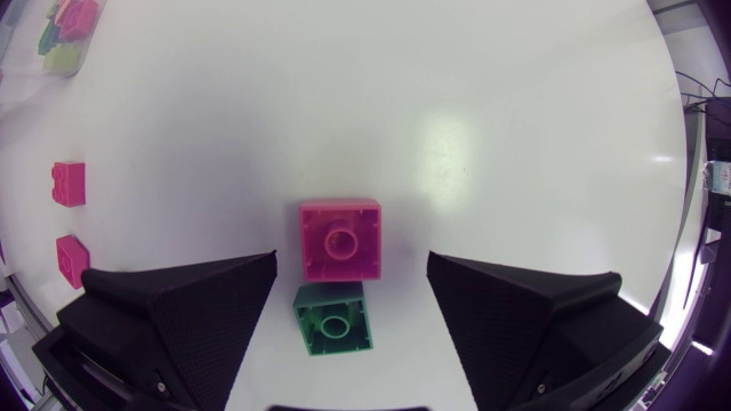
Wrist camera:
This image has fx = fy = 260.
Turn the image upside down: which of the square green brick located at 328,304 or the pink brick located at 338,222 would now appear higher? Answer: the square green brick
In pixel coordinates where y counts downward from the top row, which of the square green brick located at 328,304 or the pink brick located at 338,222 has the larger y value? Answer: the square green brick
